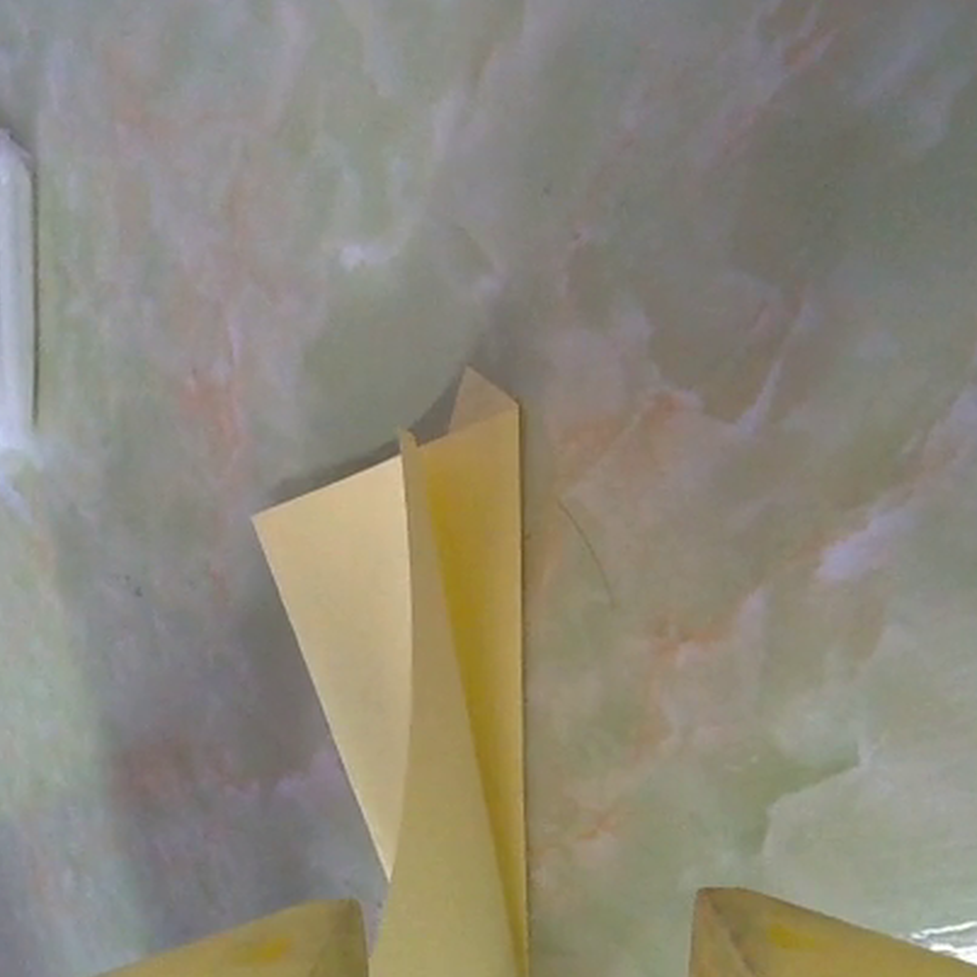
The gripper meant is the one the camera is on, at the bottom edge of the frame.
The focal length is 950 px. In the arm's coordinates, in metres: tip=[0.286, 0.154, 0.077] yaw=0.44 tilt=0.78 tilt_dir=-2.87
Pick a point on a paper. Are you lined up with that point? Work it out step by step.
Paper: pixel (437, 629)
Spot straight below the gripper: (838, 713)
Error right in the image ≈ -0.074 m
Error up in the image ≈ -0.002 m
Image right, in the arm's axes = (cos(yaw), sin(yaw)) = (cos(0.44), sin(0.44)) = (0.905, 0.426)
Image up, in the arm's axes = (-sin(yaw), cos(yaw)) = (-0.426, 0.905)
Move = error right · image right + error up · image up = -0.074 · (0.905, 0.426) + (-0.002) · (-0.426, 0.905) = (-0.066, -0.033) m
Goal = tip + move = (0.286, 0.154) + (-0.066, -0.033) = (0.220, 0.121) m
Length of the move = √((-0.066)² + (-0.033)²) = 0.074 m
Lined up (within 0.02 m)? 0.074 ≥ 0.02, so no
